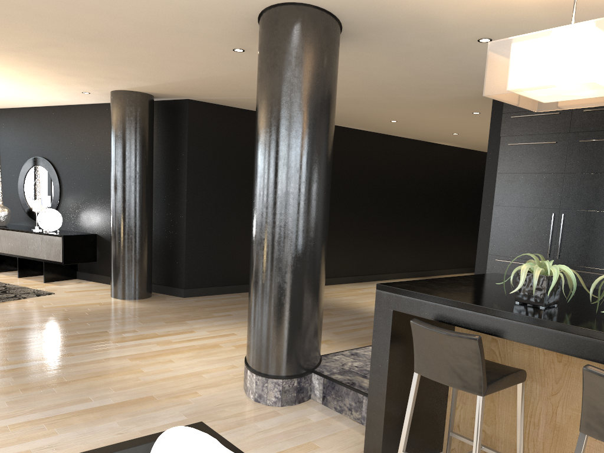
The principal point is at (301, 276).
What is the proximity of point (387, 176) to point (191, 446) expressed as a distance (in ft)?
28.9

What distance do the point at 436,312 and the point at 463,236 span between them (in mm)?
9653

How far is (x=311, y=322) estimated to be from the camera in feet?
12.5

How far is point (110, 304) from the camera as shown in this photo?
22.1ft

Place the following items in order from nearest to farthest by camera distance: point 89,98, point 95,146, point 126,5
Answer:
point 126,5, point 89,98, point 95,146

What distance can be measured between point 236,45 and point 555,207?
3362 mm

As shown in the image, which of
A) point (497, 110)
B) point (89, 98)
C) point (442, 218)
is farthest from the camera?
point (442, 218)

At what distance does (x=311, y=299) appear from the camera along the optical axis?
3781 millimetres

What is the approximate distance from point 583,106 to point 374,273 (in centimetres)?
724

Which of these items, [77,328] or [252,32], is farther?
[77,328]

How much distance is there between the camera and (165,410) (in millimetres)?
3595

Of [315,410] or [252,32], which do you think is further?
[252,32]

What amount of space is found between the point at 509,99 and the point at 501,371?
4.60 feet

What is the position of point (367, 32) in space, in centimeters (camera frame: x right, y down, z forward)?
(49, -181, 387)

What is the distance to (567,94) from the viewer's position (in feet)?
8.43

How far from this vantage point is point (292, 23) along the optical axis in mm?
3381

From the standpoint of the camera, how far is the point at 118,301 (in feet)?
22.7

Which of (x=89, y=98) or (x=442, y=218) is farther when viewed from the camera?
(x=442, y=218)

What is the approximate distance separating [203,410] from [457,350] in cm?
200

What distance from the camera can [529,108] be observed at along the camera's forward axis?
2856 mm

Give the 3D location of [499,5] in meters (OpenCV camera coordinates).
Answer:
(1.22, -1.67, 3.20)

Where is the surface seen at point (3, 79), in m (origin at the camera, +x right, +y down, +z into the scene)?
(-3.66, -2.42, 6.39)

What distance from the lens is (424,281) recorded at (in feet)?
9.65
